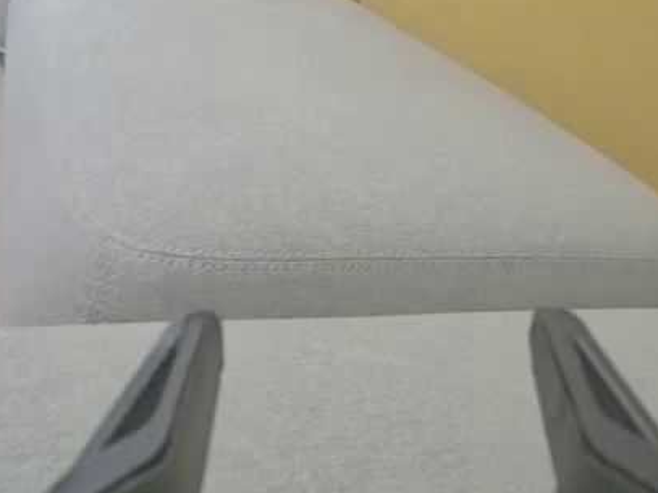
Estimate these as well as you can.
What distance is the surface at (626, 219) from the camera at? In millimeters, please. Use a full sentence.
From the viewpoint of this photo, the surface at (626, 219) is 641 mm away.
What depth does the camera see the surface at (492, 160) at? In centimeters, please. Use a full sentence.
In camera coordinates, the surface at (492, 160) has a depth of 65.1 cm.
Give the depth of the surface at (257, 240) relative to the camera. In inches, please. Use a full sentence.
In camera coordinates, the surface at (257, 240) has a depth of 19.7 in.
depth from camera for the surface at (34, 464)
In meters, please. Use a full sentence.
Along the camera's viewing axis, the surface at (34, 464) is 0.237 m out.
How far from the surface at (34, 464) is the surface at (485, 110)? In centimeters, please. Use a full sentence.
The surface at (34, 464) lies at a distance from the surface at (485, 110) of about 63.1 cm.
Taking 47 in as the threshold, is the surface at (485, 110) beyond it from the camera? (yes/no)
no
